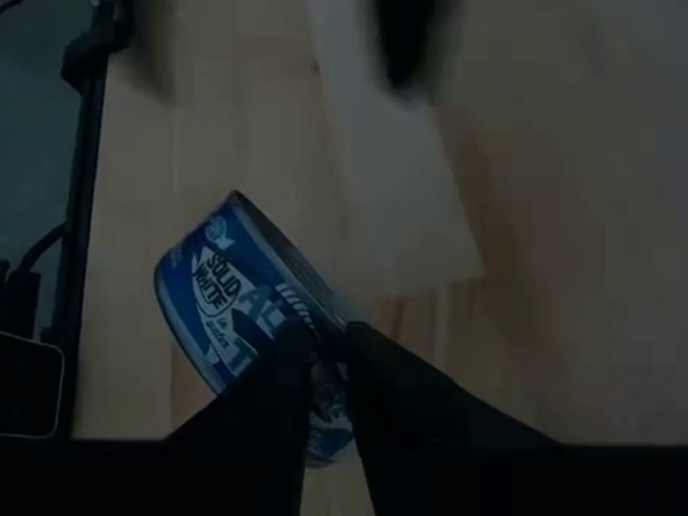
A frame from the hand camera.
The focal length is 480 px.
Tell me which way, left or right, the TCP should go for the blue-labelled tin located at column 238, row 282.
left

